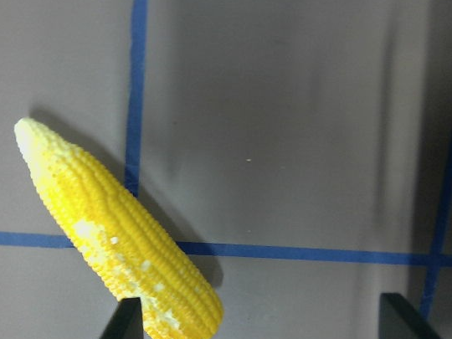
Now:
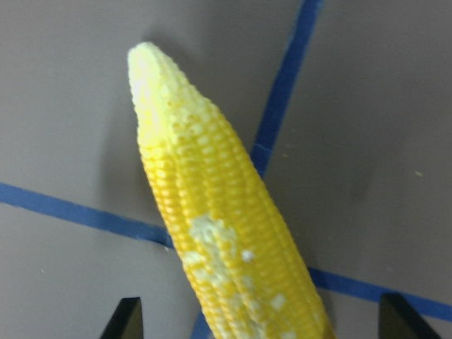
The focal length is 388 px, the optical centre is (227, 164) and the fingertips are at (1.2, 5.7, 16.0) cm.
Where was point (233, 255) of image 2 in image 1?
[105, 242]
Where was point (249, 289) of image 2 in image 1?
[122, 261]
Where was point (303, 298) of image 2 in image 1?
[167, 260]
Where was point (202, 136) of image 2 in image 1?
[68, 171]
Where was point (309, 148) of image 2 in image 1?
[165, 159]
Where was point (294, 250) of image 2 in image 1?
[158, 231]
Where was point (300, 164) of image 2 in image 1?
[162, 172]
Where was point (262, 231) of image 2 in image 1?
[124, 222]
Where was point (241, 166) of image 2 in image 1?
[102, 184]
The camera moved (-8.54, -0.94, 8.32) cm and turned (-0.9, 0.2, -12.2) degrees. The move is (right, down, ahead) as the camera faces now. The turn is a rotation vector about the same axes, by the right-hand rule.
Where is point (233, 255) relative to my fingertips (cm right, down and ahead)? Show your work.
In image 1: (105, 242)
Lens distortion: small
With the camera's turn undone = (105, 242) rotated by (0.9, -0.2, 12.2) degrees = (91, 208)
Shift in x = 91 - 233 = -142 px
Pixels from centre = 91 - 227 = -136 px
Depth = (focal length * move right - pixels from centre * move ahead) / shift = (388 * (-8.54) - (-136) * 8.32) / (-142) = (-3313.52 - (-1131.52)) / (-142) = -2182 / (-142) = 15.4 cm
Right of the camera = (x - centre x) * depth / focal length = (233 - 227) * 15.4 / 388 = 0.2 cm
Down from the camera = (y - centre y) * depth / focal length = (255 - 164) * 15.4 / 388 = 3.6 cm
From the fingertips = (right, down, depth) - fingertips = (0.2, 3.6, 15.4) - (1.2, 5.7, 16.0) = (-1.0, -2.1, -0.6) cm
Between the fingers? no
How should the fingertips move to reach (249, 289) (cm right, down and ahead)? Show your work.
In image 1: (122, 261)
Lens distortion: small
With the camera's turn undone = (122, 261) rotated by (0.9, -0.2, 12.2) degrees = (103, 230)
Shift in x = 103 - 249 = -146 px
Pixels from centre = 103 - 227 = -124 px
Depth = (focal length * move right - pixels from centre * move ahead) / shift = (388 * (-8.54) - (-124) * 8.32) / (-146) = (-3313.52 - (-1031.68)) / (-146) = -2281.84 / (-146) = 15.6 cm
Right of the camera = (x - centre x) * depth / focal length = (249 - 227) * 15.6 / 388 = 0.9 cm
Down from the camera = (y - centre y) * depth / focal length = (289 - 164) * 15.6 / 388 = 5.0 cm
From the fingertips = (right, down, depth) - fingertips = (0.9, 5.0, 15.6) - (1.2, 5.7, 16.0) = (-0.3, -0.7, -0.4) cm
Between the fingers? yes
